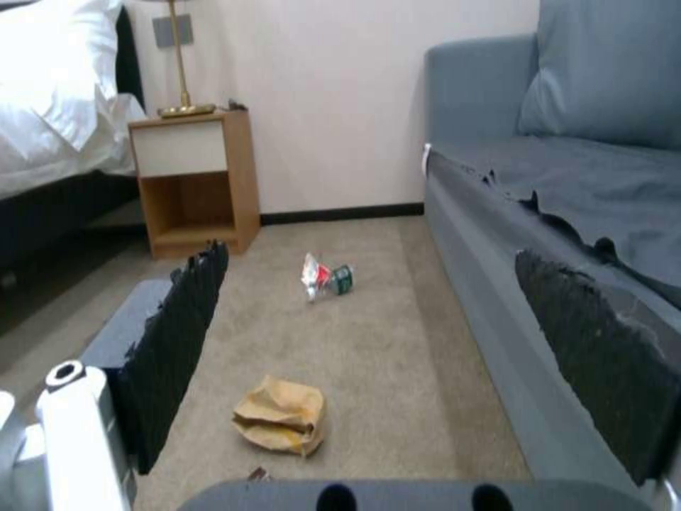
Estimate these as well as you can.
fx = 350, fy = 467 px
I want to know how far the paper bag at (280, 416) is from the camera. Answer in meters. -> 0.659 m.
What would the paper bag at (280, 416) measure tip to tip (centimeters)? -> About 17.2 cm.
